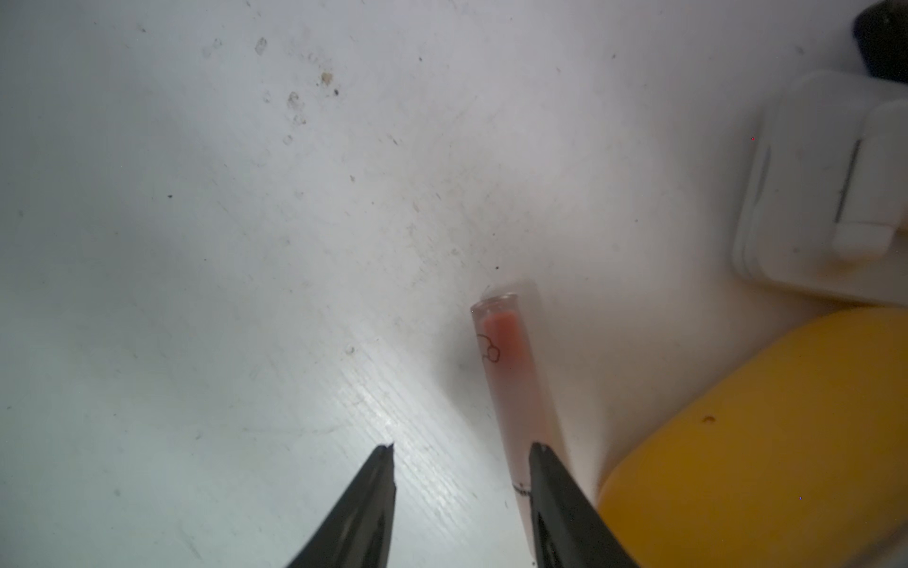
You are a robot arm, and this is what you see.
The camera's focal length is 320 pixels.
Q: Tell me the sideways distance I'd have to cover to line up with the pink translucent tube at pixel (509,361). Answer in cm.
A: right: 1.9 centimetres
Q: up or down in the cam view to aim at the pink translucent tube at pixel (509,361)
A: up
Q: What advance is still needed to bring the fingertips level with the pink translucent tube at pixel (509,361) in cm?
A: 3.1 centimetres
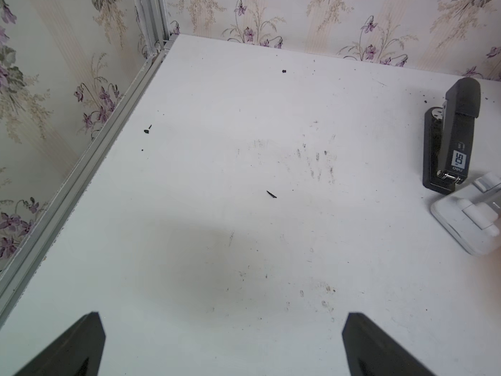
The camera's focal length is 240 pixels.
Q: Tell me the sideways distance I'd have to cover to line up with the black stapler at pixel (448,126). Answer in cm.
A: right: 27.5 centimetres
Q: up or down in the cam view to aim at the black stapler at pixel (448,126)
A: up
Q: What advance is still needed to bring the fingertips level with the black stapler at pixel (448,126) in cm?
A: 24.3 centimetres
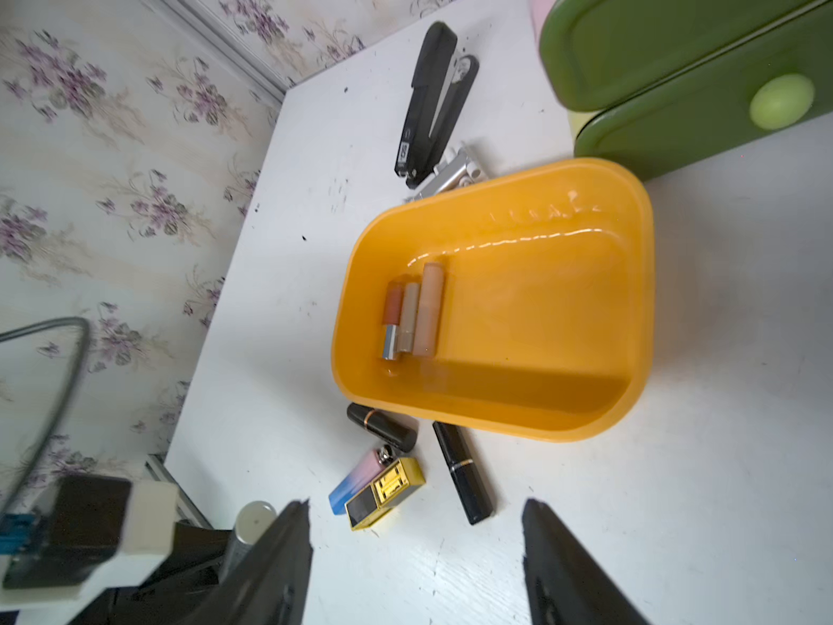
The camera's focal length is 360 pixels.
Q: Tell me the sideways distance I'd have to cover to line up with the black stapler at pixel (425,140). Answer in cm.
A: right: 1.4 centimetres
Q: up or down in the cam view to aim at the black stapler at pixel (425,140)
A: up
Q: What advance is still needed to bring the fingertips level with the black stapler at pixel (425,140) in cm?
A: 36.0 centimetres
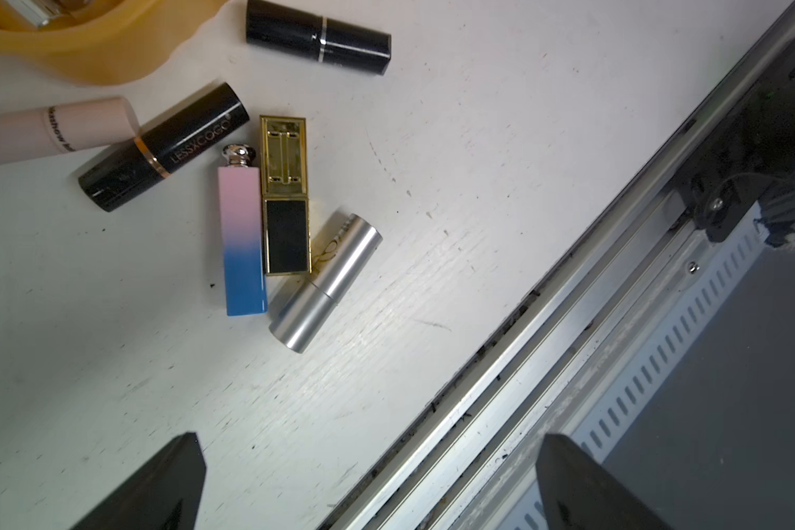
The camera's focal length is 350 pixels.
Q: Tell me the sideways distance I'd have to cover to line up with the pale pink tube at pixel (32,134). Answer in cm.
A: left: 14.9 centimetres
Q: up or down in the cam view to aim at the pale pink tube at pixel (32,134)
A: up
Q: What advance is still needed to bring the fingertips level with the pale pink tube at pixel (32,134) in cm?
A: 9.4 centimetres
